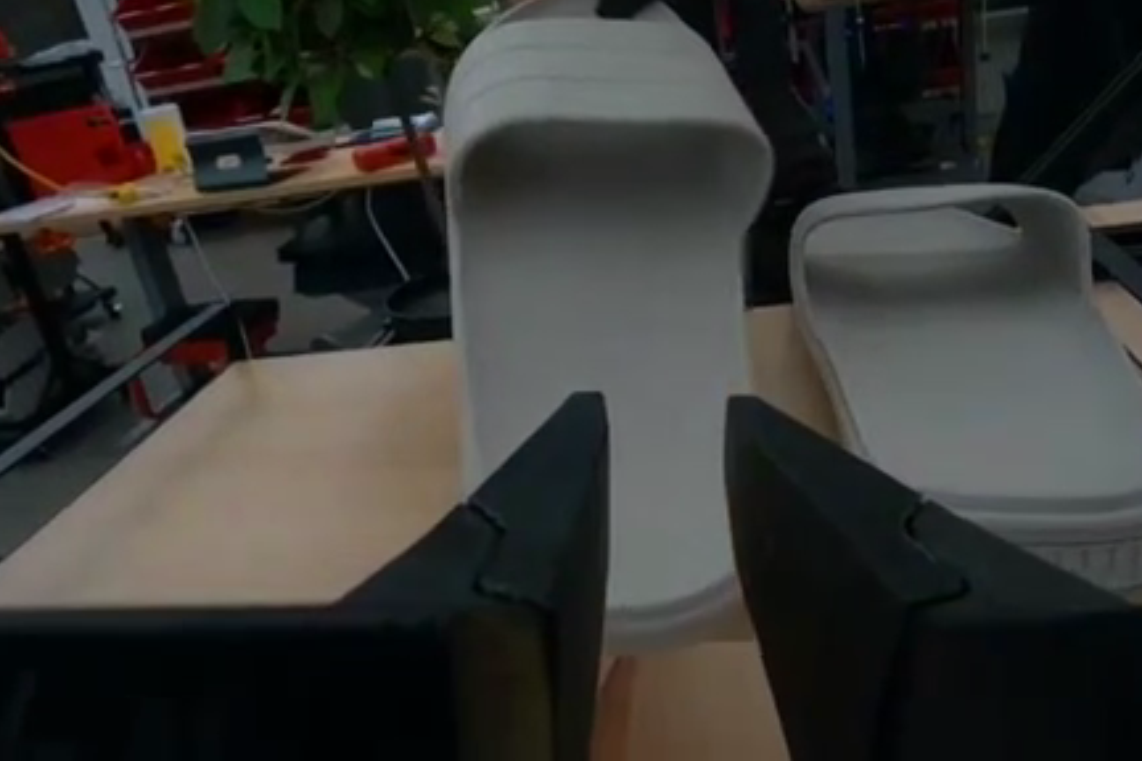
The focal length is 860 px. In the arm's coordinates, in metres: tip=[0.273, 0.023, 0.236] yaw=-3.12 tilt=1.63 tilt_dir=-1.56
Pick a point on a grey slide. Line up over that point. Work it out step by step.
Grey slide: at (611, 157)
Where the gripper would land: below the image
Error right in the image ≈ -0.002 m
Error up in the image ≈ 0.171 m
Image right, in the arm's axes = (cos(yaw), sin(yaw)) = (cos(-3.12), sin(-3.12)) = (-1.000, -0.022)
Image up, in the arm's axes = (-sin(yaw), cos(yaw)) = (0.022, -1.000)
Move = error right · image right + error up · image up = -0.002 · (-1.000, -0.022) + 0.171 · (0.022, -1.000) = (0.006, -0.171) m
New position = tip + move = (0.273, 0.023) + (0.006, -0.171) = (0.279, -0.148) m
Length of the move = √(0.006² + (-0.171)²) = 0.171 m
Lined up to begin with (within 0.02 m)? 0.171 ≥ 0.02, so no
